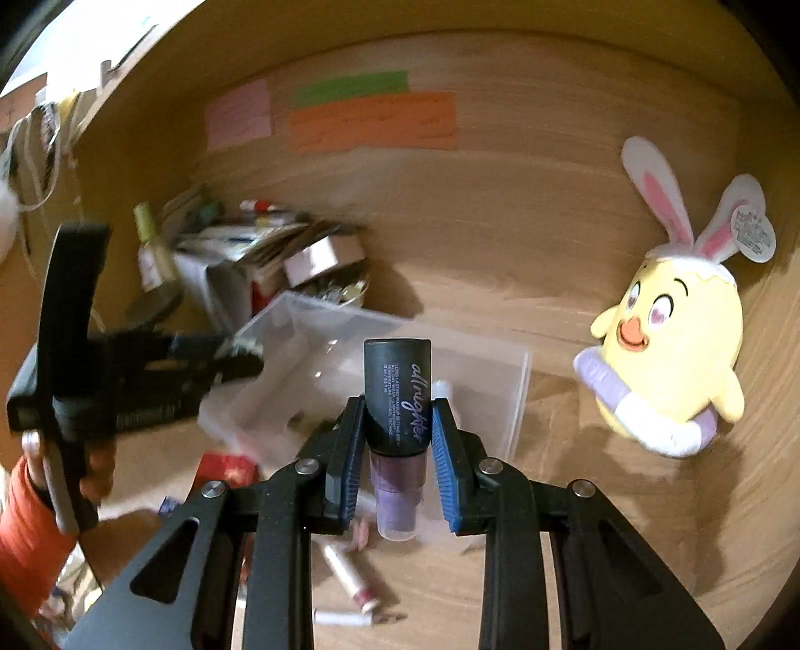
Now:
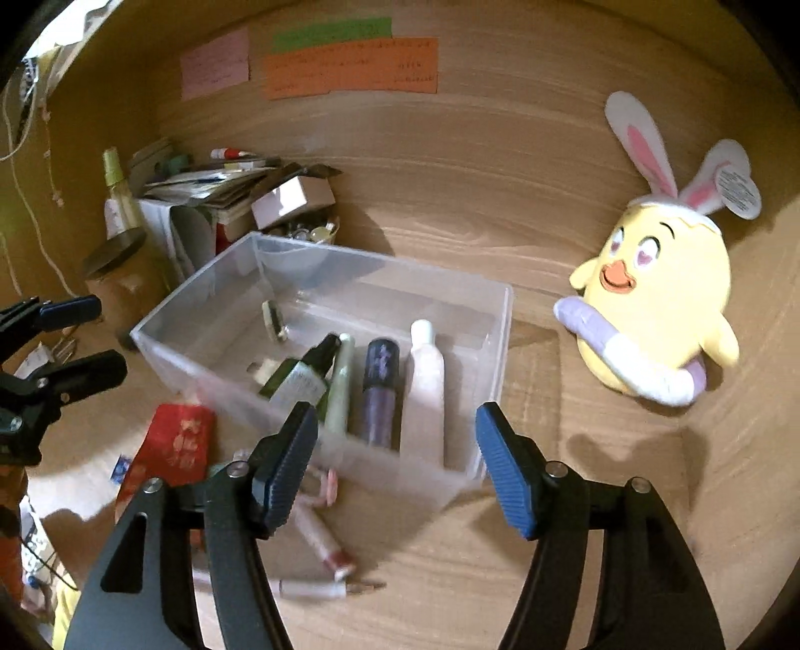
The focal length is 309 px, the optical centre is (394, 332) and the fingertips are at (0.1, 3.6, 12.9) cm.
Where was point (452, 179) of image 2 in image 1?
[475, 234]
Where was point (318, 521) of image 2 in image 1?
[350, 563]
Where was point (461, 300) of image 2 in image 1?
[481, 361]
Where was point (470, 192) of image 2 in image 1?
[493, 247]
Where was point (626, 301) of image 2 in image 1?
[640, 360]
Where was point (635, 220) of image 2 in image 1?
[651, 276]
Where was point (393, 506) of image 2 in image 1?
[417, 550]
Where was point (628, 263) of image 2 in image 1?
[643, 321]
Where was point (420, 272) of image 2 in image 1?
[443, 335]
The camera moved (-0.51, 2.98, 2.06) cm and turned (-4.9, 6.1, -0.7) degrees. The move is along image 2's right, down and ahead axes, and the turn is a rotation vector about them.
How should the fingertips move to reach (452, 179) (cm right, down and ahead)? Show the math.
In image 1: (475, 234)
Lens distortion: too large to triangulate
Estimated depth ≈ 29.7 cm
Right of the camera ≈ 6.2 cm
Down from the camera ≈ -16.4 cm
From the fingertips = (right, down, depth) - fingertips = (6.2, -16.4, 29.7) - (0.1, 3.6, 12.9) = (6.1, -20.0, 16.8) cm
If I closed now, would that point be between the fingertips? no
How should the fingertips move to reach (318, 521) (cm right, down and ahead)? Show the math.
In image 1: (350, 563)
Lens distortion: too large to triangulate
Estimated depth ≈ 16.4 cm
Right of the camera ≈ -4.8 cm
Down from the camera ≈ 11.9 cm
From the fingertips = (right, down, depth) - fingertips = (-4.8, 11.9, 16.4) - (0.1, 3.6, 12.9) = (-4.9, 8.3, 3.5) cm
If I closed now, would that point be between the fingertips? no
